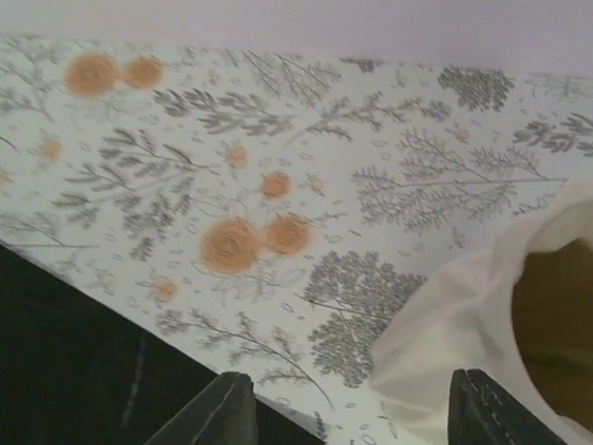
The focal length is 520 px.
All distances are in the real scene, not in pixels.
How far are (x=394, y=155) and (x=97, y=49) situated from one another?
25.0 centimetres

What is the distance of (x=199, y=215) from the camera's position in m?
0.379

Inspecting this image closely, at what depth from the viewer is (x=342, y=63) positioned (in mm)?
409

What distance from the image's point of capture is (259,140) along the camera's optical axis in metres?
0.393

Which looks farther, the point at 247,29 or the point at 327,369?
the point at 247,29

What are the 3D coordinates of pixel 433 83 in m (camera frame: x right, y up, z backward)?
(0.107, 0.109, -0.398)

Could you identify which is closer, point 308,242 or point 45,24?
point 308,242

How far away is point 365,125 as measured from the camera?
1.283 feet

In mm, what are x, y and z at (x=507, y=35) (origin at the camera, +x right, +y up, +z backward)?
(152, 135, -359)

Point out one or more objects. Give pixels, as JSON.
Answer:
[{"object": "vase", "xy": [440, 342]}]

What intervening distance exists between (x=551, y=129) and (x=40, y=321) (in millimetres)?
389

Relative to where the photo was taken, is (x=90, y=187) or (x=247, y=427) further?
(x=90, y=187)

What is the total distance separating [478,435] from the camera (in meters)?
0.078

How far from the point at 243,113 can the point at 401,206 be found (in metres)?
0.139

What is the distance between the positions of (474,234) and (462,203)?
0.079ft

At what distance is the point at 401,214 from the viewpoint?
0.369 meters

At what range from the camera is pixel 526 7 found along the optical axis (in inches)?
13.00

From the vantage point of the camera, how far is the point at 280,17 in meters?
0.374
